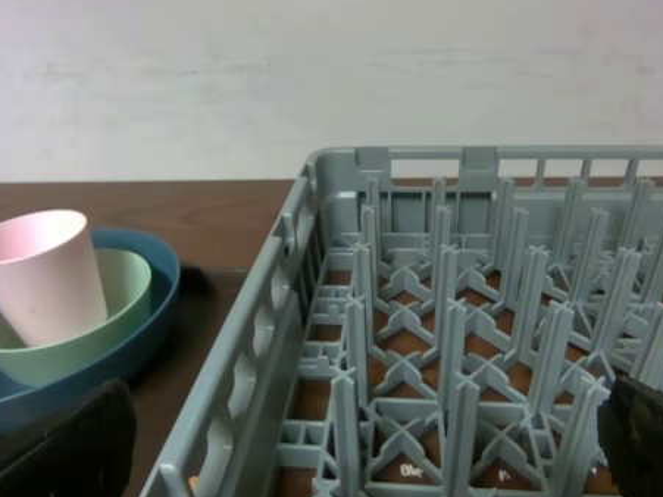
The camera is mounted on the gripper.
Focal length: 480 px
Checking the point at (112, 353) against the point at (9, 80), the one with less depth is the point at (112, 353).
From where the picture was taken, the point at (141, 312) is about 34.0 centimeters away.
In this image, the depth of the point at (31, 27) is roughly 57.3 centimeters.
The depth at the point at (535, 122) is 53.7 centimeters.
Out of the point at (562, 487) and the point at (504, 138), closest to the camera is the point at (562, 487).
